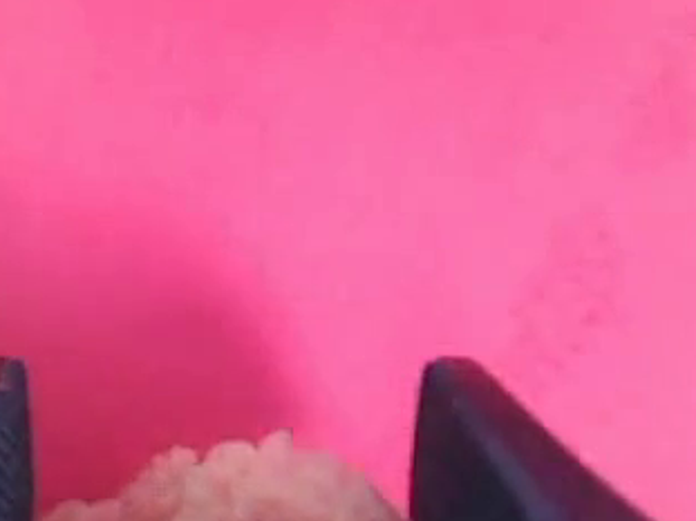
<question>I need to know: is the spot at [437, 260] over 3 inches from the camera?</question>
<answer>Yes.</answer>
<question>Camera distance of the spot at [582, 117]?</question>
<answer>5.7 inches.</answer>
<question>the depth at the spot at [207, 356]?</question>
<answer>5.8 inches.</answer>
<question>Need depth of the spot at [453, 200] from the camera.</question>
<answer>5.7 inches.</answer>
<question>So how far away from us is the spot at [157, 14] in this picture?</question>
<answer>5.8 inches.</answer>
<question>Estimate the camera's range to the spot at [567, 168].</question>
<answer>5.7 inches.</answer>
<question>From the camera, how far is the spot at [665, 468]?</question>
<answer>5.7 inches.</answer>
